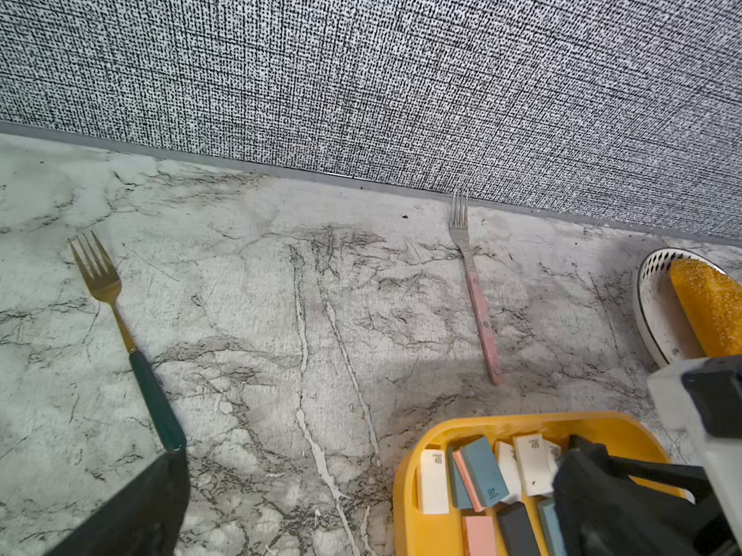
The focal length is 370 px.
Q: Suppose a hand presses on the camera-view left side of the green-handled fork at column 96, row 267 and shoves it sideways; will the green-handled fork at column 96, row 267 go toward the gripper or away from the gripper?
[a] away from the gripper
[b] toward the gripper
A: b
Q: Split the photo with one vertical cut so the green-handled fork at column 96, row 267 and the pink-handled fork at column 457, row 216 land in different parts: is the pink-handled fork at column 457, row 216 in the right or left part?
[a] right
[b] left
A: a
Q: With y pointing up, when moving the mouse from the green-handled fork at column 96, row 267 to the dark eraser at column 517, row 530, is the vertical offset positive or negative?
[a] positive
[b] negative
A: b
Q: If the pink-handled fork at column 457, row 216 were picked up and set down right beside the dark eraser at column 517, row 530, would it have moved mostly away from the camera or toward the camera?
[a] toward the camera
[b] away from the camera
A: a
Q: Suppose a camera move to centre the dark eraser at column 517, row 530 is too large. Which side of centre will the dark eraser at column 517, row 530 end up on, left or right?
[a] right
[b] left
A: b
